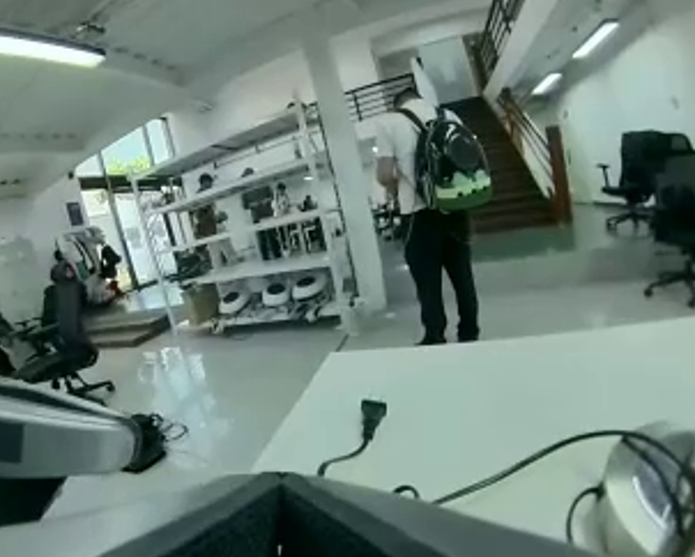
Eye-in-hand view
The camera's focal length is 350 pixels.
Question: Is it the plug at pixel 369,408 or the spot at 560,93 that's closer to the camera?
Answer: the plug at pixel 369,408

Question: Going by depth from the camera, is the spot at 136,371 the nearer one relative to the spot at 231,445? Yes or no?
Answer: no

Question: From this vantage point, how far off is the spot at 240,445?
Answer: 1.55 m

